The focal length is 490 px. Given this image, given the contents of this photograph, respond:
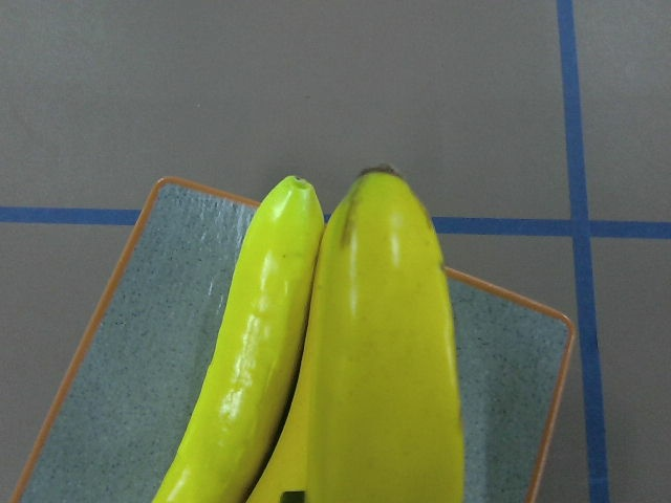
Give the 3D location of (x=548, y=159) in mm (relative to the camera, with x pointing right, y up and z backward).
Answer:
(130, 57, -297)

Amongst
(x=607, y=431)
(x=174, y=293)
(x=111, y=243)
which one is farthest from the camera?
(x=111, y=243)

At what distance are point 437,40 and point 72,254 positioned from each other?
268mm

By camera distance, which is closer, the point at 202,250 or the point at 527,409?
the point at 527,409

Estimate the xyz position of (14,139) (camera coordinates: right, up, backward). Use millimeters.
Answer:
(-211, 75, -318)

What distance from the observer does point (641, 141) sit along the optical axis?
296 mm

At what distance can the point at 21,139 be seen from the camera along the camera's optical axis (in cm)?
31.7

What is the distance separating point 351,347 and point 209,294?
4.34 inches

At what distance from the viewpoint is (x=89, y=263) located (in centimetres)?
29.8

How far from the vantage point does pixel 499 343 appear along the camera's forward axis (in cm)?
22.0

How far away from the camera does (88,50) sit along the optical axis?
1.076 ft

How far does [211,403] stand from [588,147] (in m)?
0.26

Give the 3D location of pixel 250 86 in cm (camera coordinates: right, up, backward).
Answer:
(-5.6, 10.9, -31.7)

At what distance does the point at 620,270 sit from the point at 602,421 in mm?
86

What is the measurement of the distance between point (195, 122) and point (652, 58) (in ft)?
0.96

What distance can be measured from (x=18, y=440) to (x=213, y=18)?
28.9 cm

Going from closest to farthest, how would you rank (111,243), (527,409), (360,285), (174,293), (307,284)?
(360,285)
(307,284)
(527,409)
(174,293)
(111,243)

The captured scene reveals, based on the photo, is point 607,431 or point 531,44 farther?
point 531,44

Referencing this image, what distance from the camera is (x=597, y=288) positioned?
0.919 feet

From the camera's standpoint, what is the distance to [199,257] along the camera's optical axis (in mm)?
237

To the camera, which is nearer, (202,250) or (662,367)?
(202,250)

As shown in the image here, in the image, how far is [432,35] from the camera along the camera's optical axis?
0.32 metres

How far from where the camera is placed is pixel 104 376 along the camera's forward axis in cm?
22.6
